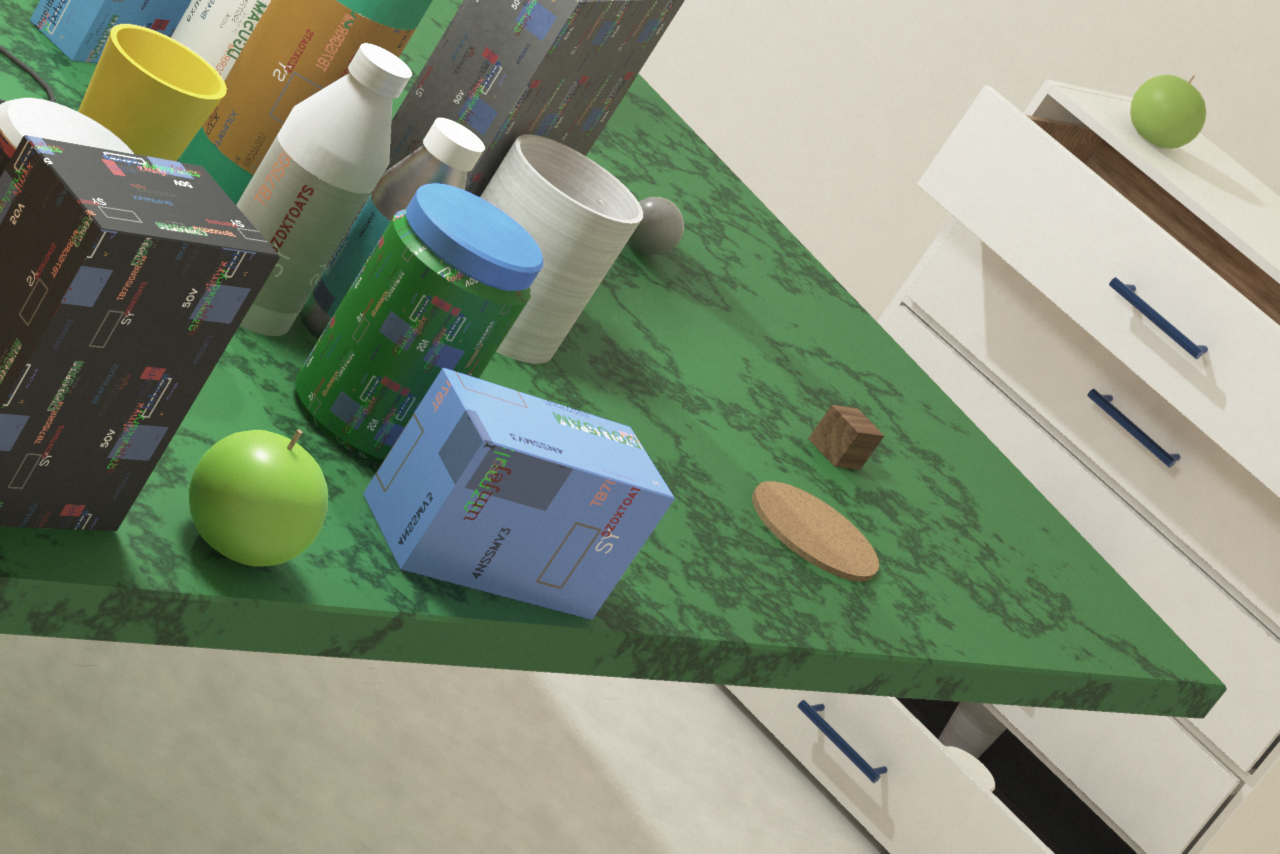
**closest to cam between the cube at (846, 437) and the box at (108, 321)?
[A] the box [B] the cube**
A

**Determine the physical width of the jar.
[A] 0.04 metres [B] 0.08 metres [C] 0.17 metres [D] 0.02 metres**
B

**Let me know the length of the jar.
[A] 0.14 metres [B] 0.45 metres [C] 0.21 metres [D] 0.31 metres**
A

